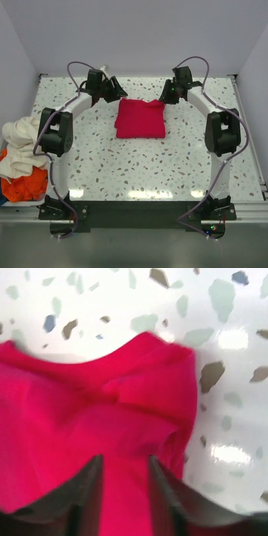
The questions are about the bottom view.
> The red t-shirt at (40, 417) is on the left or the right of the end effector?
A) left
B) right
A
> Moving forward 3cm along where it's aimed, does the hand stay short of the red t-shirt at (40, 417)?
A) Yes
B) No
A
